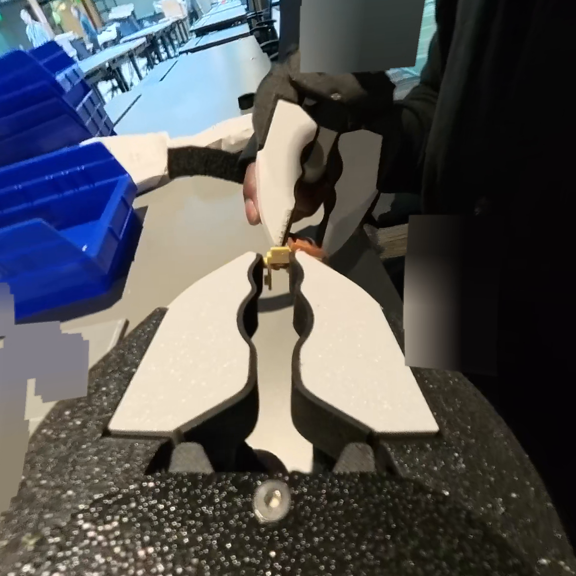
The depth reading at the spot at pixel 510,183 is 192 mm.
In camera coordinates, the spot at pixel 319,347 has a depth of 82 mm.
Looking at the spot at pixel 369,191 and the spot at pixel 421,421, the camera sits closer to the spot at pixel 421,421.
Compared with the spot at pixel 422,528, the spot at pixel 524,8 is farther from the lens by 117 mm.
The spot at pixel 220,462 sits 192 mm from the camera.
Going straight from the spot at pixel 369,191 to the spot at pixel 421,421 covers 139 mm.
